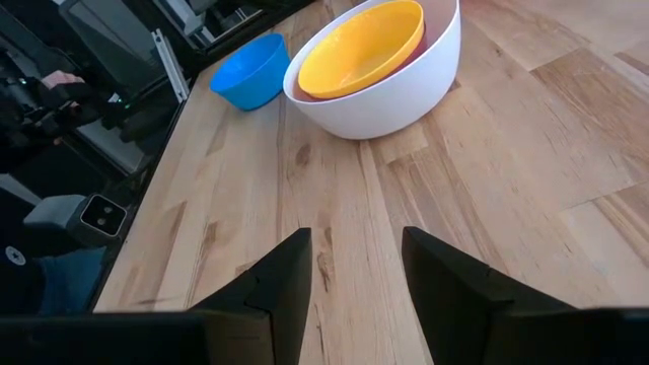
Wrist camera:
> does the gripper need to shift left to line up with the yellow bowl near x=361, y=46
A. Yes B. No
B. No
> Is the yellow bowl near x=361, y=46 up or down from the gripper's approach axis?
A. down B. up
B. up
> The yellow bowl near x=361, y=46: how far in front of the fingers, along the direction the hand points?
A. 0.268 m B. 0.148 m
A. 0.268 m
